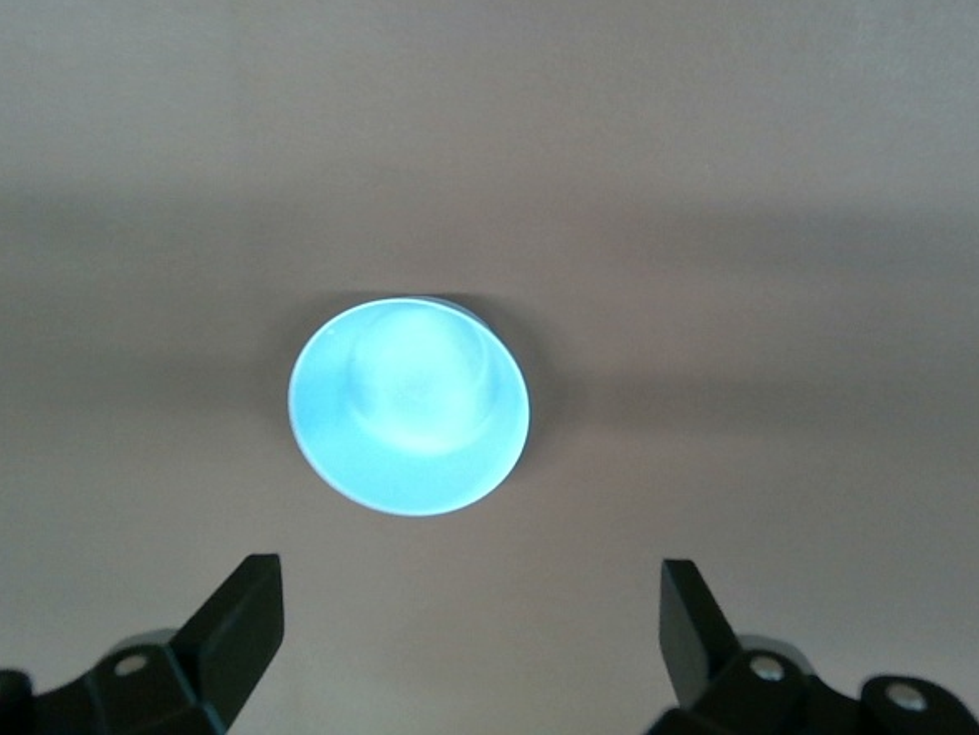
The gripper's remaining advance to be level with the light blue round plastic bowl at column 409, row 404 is 20.6 cm.
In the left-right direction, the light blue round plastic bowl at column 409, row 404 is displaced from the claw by 5.0 cm to the left.
